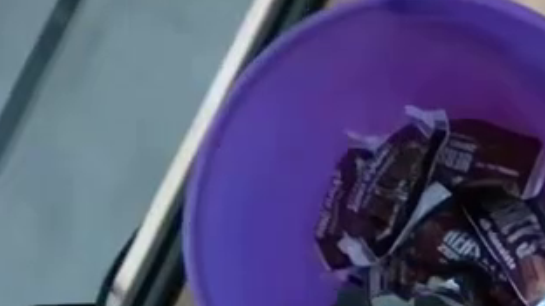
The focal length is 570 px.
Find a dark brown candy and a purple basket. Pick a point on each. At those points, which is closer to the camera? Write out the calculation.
Dark brown candy: pixel (489, 158), depth ≈ 23.2 cm
Purple basket: pixel (428, 46), depth ≈ 19.9 cm
Depths: 19.9 < 23.2
Answer: purple basket
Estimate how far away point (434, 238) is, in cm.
23.4
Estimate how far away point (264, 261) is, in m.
0.219
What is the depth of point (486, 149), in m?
0.233
